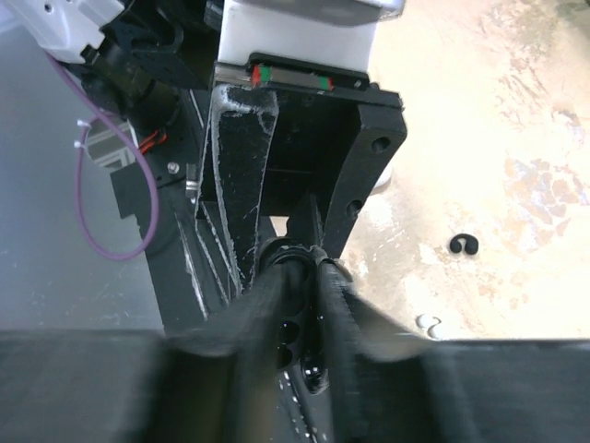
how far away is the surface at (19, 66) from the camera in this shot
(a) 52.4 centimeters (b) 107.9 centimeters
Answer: a
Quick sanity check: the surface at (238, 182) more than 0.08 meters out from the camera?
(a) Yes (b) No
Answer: a
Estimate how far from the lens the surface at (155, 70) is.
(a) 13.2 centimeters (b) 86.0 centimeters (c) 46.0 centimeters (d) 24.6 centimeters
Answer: d
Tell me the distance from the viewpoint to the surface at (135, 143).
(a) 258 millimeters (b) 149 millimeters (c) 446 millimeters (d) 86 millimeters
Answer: c
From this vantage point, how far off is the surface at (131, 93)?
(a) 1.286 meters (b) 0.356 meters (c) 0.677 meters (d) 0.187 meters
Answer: b
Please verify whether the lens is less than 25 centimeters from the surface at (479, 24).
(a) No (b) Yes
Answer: a
